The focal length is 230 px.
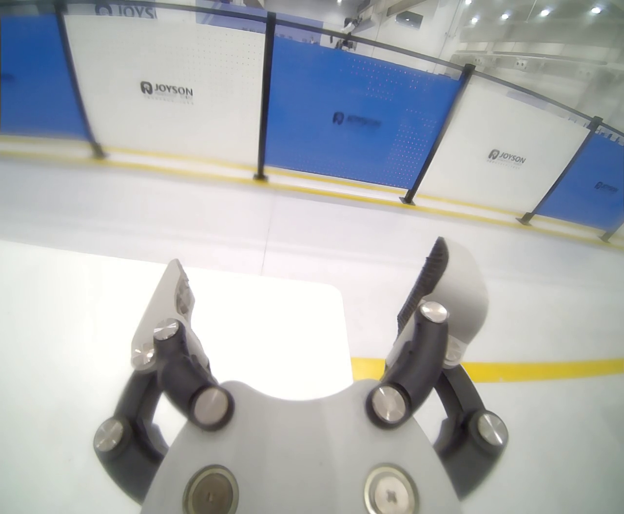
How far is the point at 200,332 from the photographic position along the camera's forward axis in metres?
0.378

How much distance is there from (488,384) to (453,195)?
5.933ft

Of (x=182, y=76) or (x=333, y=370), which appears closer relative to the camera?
(x=333, y=370)

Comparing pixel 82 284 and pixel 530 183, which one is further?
pixel 530 183

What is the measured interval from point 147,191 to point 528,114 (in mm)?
3091

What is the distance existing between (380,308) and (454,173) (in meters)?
1.656

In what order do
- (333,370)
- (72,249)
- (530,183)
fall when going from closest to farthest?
(333,370) < (72,249) < (530,183)

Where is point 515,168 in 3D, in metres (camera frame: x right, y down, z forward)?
(1.912, -0.733, 2.121)

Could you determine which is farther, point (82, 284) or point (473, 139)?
point (473, 139)

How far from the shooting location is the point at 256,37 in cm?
151.8

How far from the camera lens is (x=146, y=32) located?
57.29 inches

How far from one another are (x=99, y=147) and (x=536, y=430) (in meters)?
3.477

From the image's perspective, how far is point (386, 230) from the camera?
1.831 m

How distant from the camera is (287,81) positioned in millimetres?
1696

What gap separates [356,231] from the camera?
175.4 cm

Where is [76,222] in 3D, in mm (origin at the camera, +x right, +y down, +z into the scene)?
(-1460, -148, 1367)

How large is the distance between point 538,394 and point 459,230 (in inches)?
51.24

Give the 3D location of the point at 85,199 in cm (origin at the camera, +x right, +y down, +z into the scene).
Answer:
(-156.3, -32.2, 152.3)

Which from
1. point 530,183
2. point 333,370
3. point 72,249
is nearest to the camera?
point 333,370

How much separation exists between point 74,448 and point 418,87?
2.333m

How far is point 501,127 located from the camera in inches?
74.74

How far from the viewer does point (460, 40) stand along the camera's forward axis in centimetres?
166.2

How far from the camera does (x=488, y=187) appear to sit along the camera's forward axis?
2.262 meters
